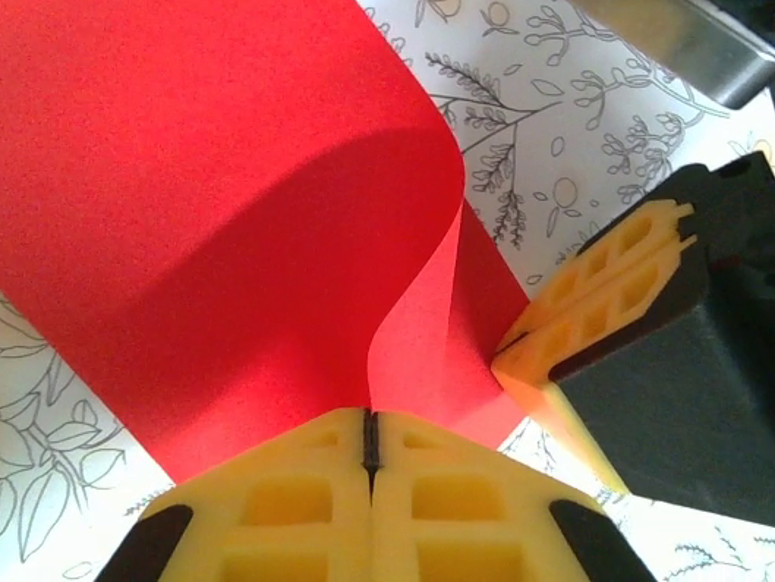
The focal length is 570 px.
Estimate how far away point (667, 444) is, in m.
0.111
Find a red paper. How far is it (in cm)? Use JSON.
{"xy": [147, 109], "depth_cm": 12.2}
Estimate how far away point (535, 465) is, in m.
0.163
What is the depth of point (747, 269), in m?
0.091
